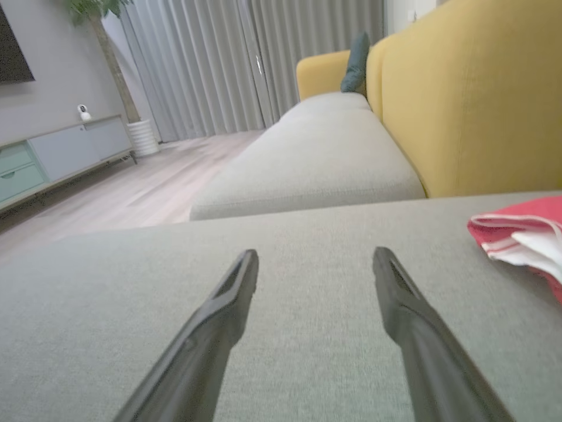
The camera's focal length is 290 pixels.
Depth order question: does the spot at pixel (x=38, y=315) come after the spot at pixel (x=461, y=258) going away from the camera?
Yes.
Does the camera see the spot at pixel (x=72, y=68) at a greater distance than the spot at pixel (x=516, y=320)?
Yes.
What is the distance between the camera and the spot at pixel (x=362, y=393), in cm?
17 cm.
